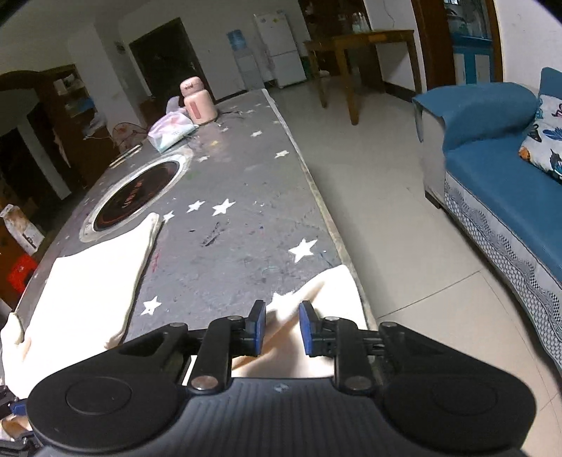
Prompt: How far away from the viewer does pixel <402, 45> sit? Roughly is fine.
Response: 5 ft

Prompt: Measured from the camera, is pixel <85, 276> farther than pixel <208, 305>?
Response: yes

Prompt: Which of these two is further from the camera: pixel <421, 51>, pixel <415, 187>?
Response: pixel <421, 51>

